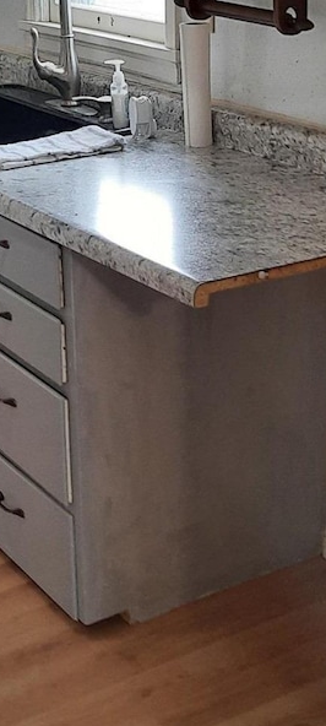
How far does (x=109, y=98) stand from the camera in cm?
325

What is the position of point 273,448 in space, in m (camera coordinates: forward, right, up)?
(2.77, 0.24, -0.18)

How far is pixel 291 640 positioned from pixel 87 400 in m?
0.64

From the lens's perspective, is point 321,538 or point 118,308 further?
point 321,538

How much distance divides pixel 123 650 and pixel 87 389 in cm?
54

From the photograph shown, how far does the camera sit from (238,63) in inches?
109

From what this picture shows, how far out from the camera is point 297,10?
8.14 feet

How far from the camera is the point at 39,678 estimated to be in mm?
2564

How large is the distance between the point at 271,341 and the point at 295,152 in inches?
15.7

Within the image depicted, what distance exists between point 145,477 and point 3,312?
1.49ft

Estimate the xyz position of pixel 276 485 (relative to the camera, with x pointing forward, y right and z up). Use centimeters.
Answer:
(280, 24, -26)

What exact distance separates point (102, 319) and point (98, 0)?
1.39 metres

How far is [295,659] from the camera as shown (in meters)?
2.60

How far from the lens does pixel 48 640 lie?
105 inches

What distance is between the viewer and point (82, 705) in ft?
8.15

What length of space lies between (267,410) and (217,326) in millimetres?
249

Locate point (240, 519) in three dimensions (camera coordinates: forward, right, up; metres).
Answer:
(2.77, 0.16, -0.32)

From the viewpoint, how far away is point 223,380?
8.66 feet

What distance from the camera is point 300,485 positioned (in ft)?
9.30

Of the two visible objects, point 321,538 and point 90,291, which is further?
point 321,538
